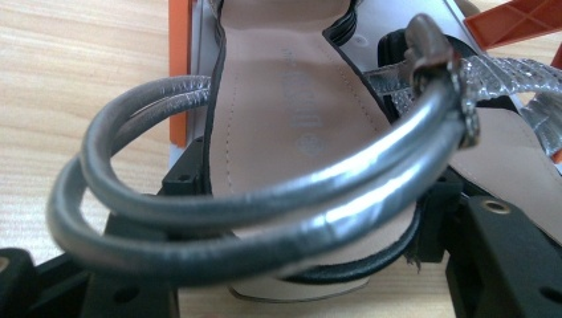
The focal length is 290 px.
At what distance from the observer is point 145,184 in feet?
0.420

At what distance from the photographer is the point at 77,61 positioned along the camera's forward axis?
0.498ft

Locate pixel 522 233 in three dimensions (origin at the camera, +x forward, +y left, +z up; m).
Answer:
(0.062, -0.053, -0.016)

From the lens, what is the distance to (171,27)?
10.8 cm

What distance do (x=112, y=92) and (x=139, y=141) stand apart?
0.034m

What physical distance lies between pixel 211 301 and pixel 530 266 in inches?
3.96

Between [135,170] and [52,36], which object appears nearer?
[135,170]

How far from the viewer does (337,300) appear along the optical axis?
12.3cm

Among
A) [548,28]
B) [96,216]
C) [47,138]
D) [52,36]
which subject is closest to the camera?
[96,216]

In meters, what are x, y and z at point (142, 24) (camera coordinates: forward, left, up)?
(0.176, 0.085, 0.083)

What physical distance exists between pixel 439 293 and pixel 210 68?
0.164 meters

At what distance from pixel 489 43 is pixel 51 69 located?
30.5 cm

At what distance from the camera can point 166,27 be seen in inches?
7.09

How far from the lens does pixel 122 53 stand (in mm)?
162

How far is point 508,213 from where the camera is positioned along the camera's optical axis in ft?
0.225

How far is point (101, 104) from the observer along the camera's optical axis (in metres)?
0.143

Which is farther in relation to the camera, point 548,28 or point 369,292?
point 548,28

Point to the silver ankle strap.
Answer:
(252, 219)
